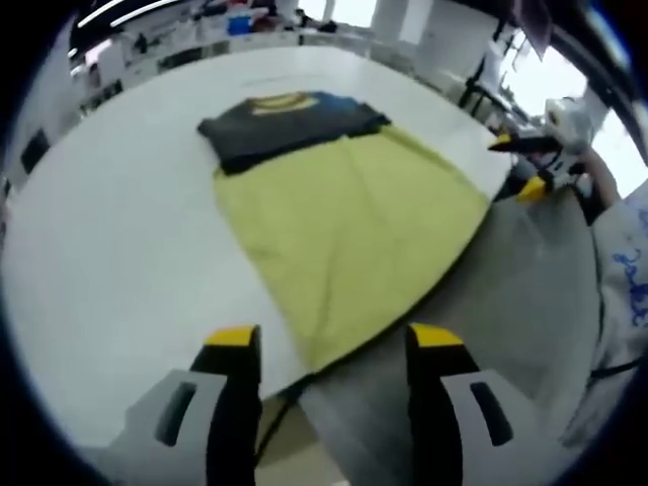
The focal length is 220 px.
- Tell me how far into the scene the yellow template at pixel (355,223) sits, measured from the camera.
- ~22.5 centimeters
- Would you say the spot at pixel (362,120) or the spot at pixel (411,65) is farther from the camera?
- The spot at pixel (411,65)
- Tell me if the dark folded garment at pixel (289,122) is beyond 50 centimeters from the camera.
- No
